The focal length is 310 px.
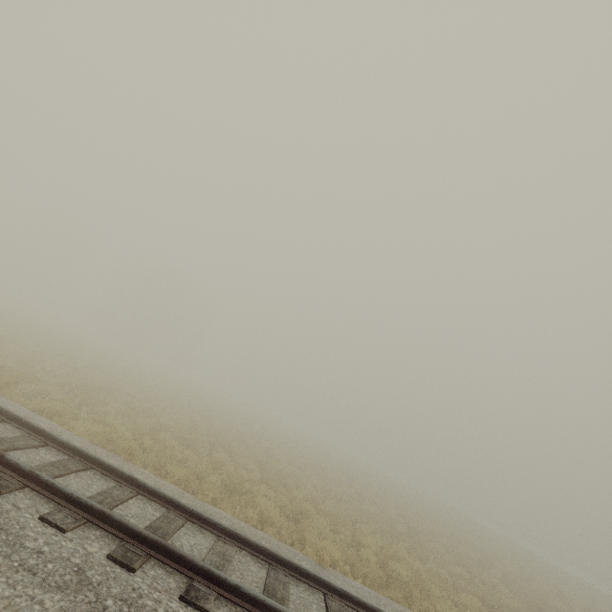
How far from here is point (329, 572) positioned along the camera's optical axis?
688 cm

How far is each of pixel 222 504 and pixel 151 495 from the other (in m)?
3.28

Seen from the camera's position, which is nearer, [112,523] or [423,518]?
[112,523]

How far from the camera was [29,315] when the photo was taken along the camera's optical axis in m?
32.5

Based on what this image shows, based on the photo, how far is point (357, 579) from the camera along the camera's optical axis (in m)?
7.96

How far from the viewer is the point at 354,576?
812cm

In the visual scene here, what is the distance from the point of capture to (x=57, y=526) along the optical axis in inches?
160

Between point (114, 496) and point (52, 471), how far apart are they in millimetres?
1111

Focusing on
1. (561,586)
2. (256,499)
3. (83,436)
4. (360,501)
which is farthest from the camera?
(561,586)

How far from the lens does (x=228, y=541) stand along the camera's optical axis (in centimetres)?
565

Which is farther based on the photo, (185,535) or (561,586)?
(561,586)

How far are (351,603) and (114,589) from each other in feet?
13.5

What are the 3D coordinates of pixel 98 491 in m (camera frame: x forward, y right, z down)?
(5.45, -3.68, 3.29)

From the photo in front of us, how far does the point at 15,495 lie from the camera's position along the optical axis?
14.2ft

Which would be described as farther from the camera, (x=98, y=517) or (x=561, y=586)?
(x=561, y=586)

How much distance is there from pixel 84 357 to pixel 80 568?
23766 mm

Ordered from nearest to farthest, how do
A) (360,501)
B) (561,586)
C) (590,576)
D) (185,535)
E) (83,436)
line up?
(185,535), (83,436), (360,501), (561,586), (590,576)
